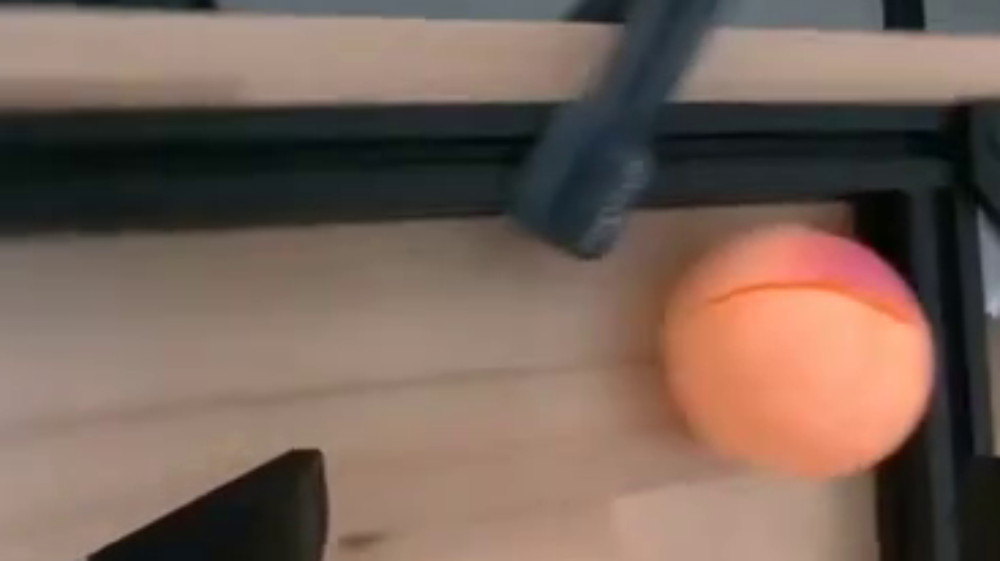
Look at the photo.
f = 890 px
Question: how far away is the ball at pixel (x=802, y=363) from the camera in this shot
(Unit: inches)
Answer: 6.5

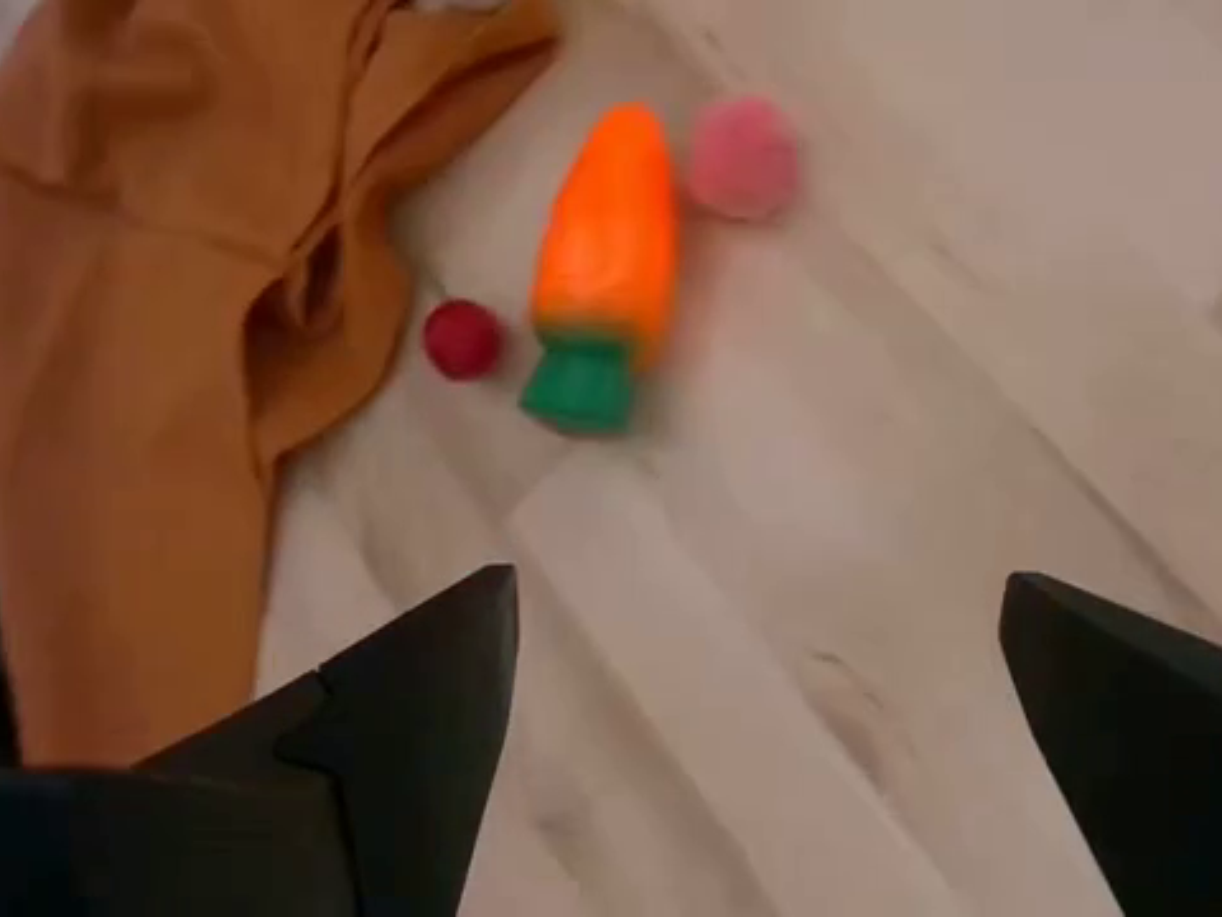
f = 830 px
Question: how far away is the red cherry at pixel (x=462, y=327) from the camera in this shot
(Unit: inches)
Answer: 9.7

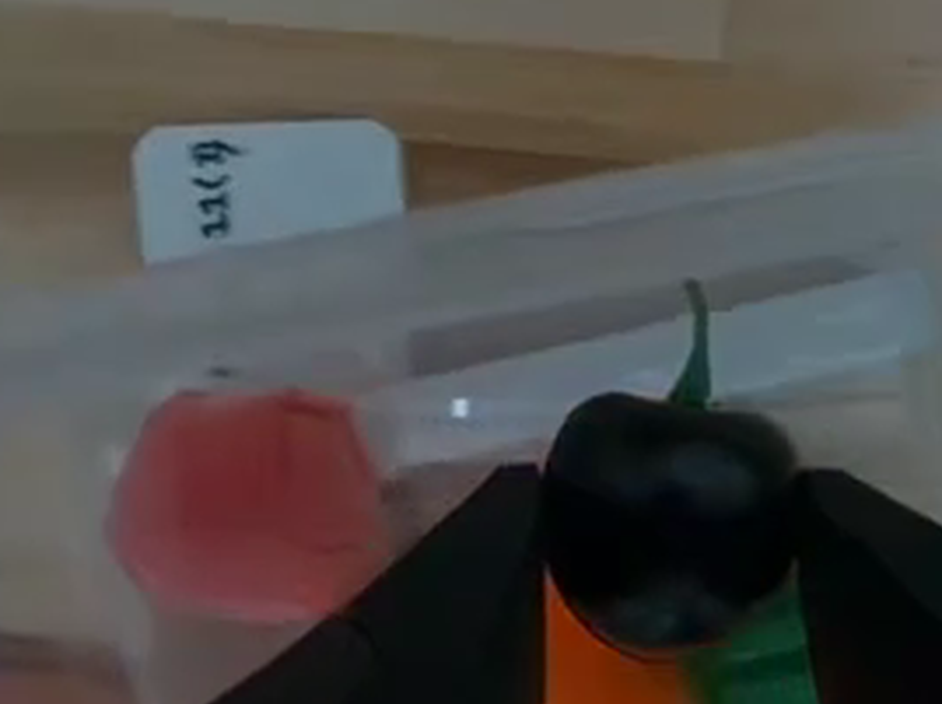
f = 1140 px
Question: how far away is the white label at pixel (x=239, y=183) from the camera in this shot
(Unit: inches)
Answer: 5.9

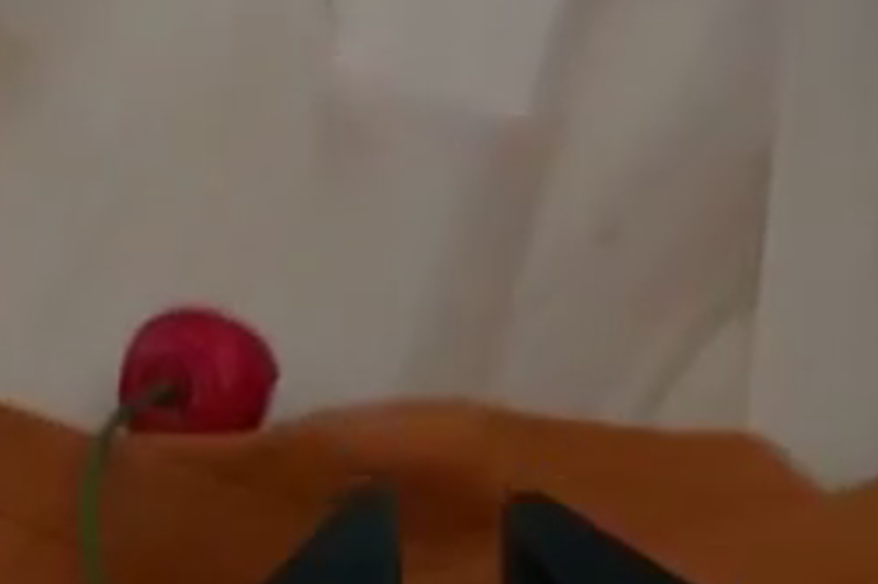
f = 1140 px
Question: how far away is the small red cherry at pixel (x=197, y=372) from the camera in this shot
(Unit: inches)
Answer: 6.5

